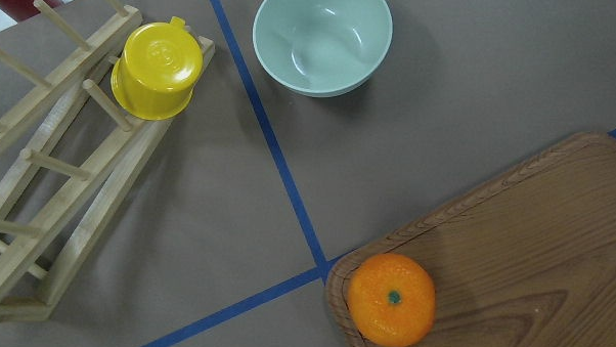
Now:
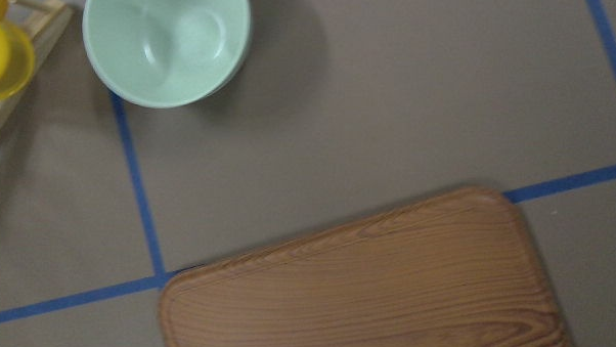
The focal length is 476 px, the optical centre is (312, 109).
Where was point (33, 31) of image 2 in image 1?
hidden
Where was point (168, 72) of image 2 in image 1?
[308, 83]
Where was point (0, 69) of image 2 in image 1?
[196, 71]
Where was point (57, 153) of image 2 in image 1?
[208, 168]
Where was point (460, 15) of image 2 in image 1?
[532, 15]
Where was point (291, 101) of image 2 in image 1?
[414, 94]
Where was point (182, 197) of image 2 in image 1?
[334, 185]
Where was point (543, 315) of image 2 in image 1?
out of view
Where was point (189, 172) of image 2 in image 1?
[337, 163]
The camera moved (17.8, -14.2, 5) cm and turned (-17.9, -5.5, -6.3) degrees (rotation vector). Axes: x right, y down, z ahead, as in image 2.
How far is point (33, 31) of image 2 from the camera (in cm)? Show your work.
Match in image 1: hidden, so can't triangulate
Estimated depth ≈ 41.6 cm
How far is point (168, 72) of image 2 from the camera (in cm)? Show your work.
Match in image 1: (308, 83)
Lens distortion: small
Corrected for the turn = (308, 83) rotated by (17.9, 5.5, 6.3) degrees = (367, -72)
Disparity in x = 367 - 168 = 199 px
Pixels from centre = 367 - 312 = 55 px
Depth = (focal length × move right - pixels from centre × move ahead) / disparity = (476 × 17.8 - 55 × 5) / 199 = (8472.8 - 275) / 199 = 8197.8 / 199 = 41.2 cm
